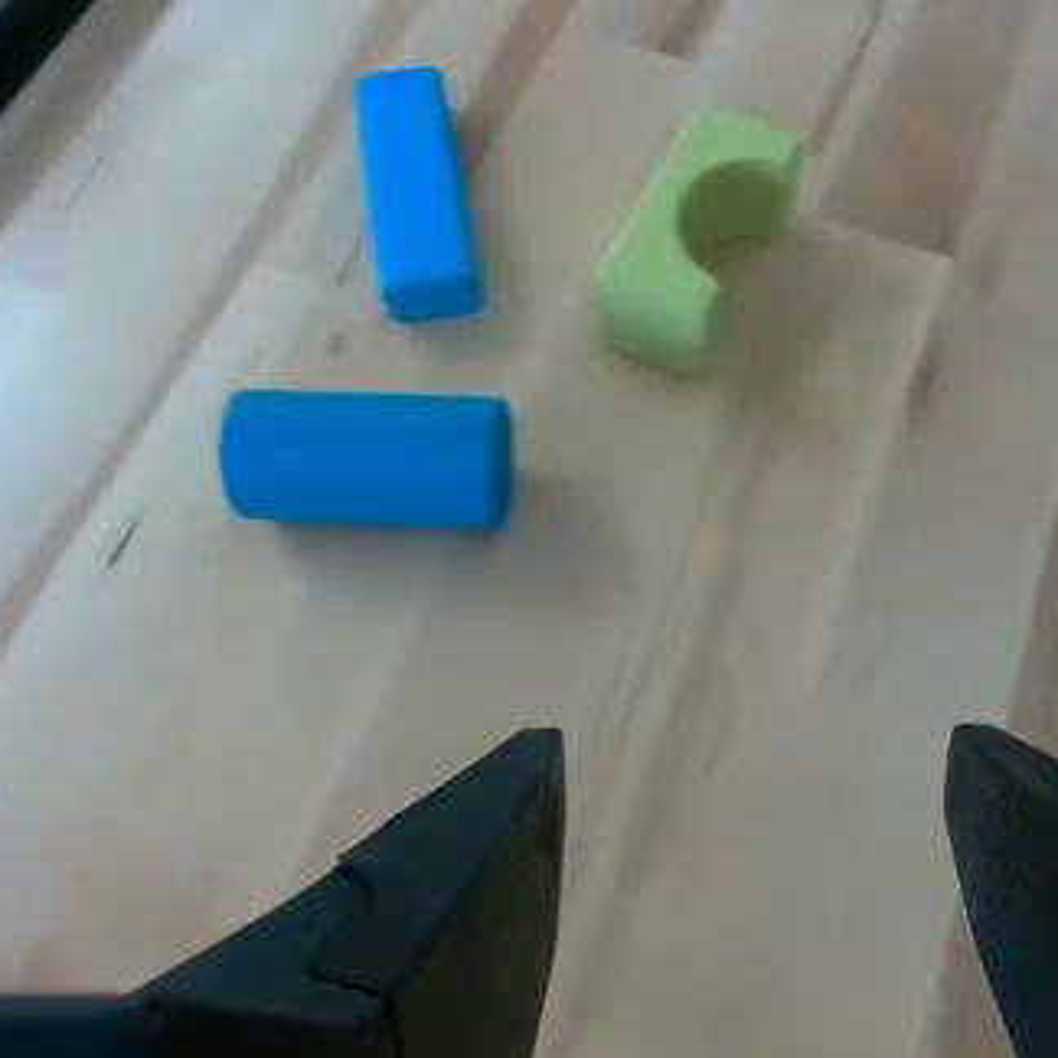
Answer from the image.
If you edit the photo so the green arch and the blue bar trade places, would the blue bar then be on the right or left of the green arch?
right
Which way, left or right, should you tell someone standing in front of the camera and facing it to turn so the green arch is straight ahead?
left
